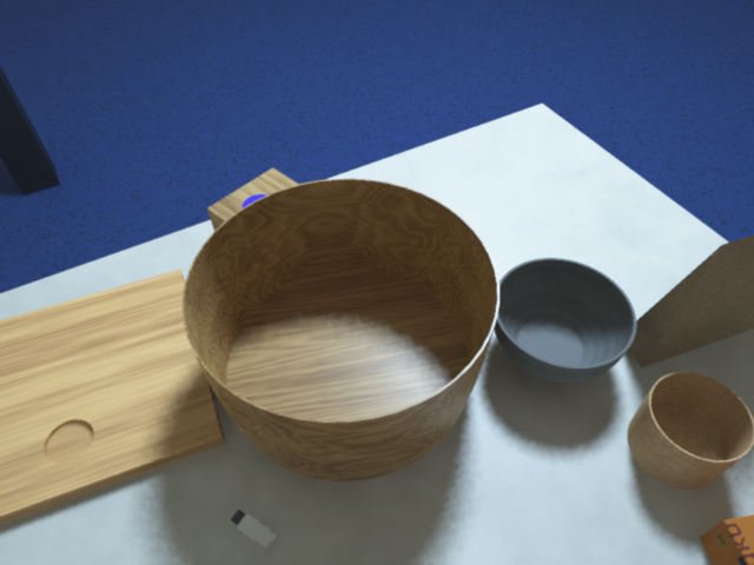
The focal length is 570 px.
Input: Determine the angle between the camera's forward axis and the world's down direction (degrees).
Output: 40
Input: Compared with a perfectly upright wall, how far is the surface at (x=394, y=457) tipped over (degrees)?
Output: 5
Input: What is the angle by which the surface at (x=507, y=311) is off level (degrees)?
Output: 53
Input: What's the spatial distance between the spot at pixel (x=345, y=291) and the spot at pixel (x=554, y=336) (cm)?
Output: 18.0
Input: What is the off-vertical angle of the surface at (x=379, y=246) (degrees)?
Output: 5
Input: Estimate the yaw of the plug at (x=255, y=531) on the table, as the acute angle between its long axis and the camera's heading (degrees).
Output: 57
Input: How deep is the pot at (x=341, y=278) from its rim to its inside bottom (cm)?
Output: 9.9
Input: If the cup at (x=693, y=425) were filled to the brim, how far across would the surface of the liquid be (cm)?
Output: 6.3
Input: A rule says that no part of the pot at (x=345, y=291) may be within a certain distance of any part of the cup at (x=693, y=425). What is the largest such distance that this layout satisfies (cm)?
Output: 11.1
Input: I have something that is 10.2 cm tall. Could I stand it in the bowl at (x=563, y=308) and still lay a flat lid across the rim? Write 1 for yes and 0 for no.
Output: 0
